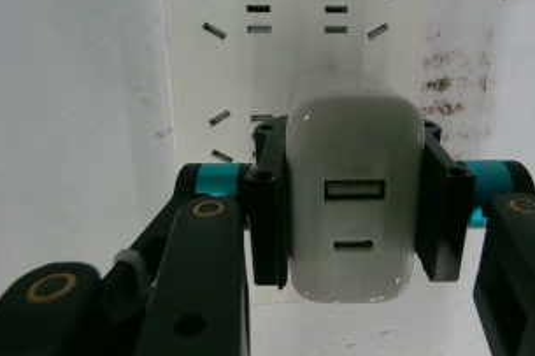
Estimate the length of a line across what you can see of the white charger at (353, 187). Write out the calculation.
Real size ≈ 3.0 cm
Edge pixels: (290, 187), (418, 187)
Apparent size = 418 - 290 = 128 px
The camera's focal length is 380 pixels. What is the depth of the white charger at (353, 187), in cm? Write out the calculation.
Distance = focal length × real size / apparent size = 380 × 3.0 / 128 = 8.9 cm
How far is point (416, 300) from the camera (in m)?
0.196
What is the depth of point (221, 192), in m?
0.087
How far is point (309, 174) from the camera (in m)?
0.088
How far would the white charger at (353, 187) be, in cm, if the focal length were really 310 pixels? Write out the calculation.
Distance = focal length × real size / apparent size = 310 × 3.0 / 128 = 7.3 cm
